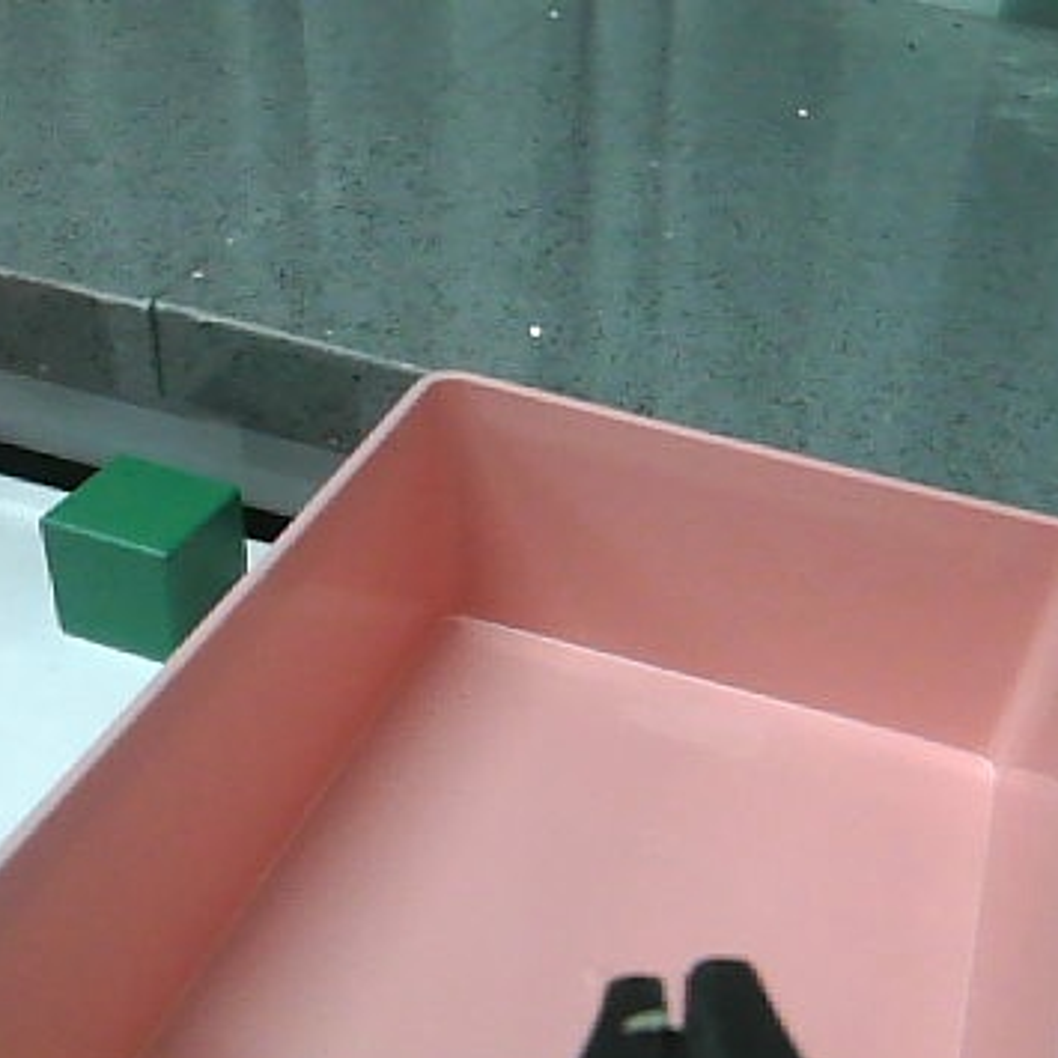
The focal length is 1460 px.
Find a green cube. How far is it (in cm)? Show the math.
Position in the image: (144, 549)
Edges: (115, 644), (164, 466)
Size in the image = √((164 − 115)² + (644 − 466)²) = 185 px
Actual size ≈ 6.7 cm
Distance = focal length × actual size / size in the image = 1460 × 6.7 / 185 = 52.9 cm
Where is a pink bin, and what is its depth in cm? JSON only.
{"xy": [588, 692], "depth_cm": 53.6}
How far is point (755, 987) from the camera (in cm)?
10.7
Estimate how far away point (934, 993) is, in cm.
44.9
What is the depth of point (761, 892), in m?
0.47
